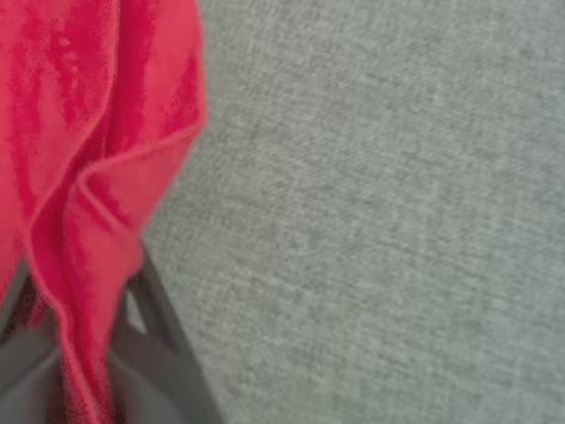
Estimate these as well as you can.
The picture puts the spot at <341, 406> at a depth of 120 millimetres.
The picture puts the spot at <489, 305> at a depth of 134 millimetres.
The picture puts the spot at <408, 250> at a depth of 133 millimetres.
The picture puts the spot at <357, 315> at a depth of 126 millimetres.
